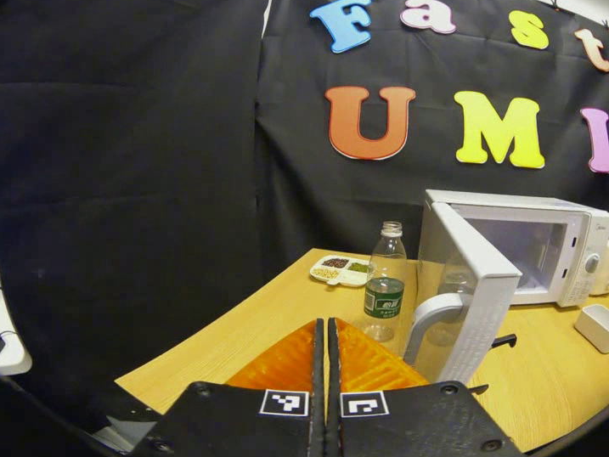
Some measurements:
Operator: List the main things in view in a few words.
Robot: Microwave, bottle, divided tray, table, colorful letters, gripper
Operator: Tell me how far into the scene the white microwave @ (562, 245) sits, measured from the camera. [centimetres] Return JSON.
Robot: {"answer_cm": 34.3}
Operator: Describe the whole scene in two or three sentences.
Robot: A gripper with orange fingers points toward a wooden table holding a white microwave with its door open. A clear plastic bottle with a green label and a white divided tray of small items are also on the table. Behind them hangs a black cloth decorated with colorful letters.
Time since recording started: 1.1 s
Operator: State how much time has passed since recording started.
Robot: 1.1 s
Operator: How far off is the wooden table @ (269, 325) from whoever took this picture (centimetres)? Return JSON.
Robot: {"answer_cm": 42.7}
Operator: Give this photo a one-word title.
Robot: Kitchenette
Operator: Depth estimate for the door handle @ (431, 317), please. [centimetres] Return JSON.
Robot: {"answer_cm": 16.4}
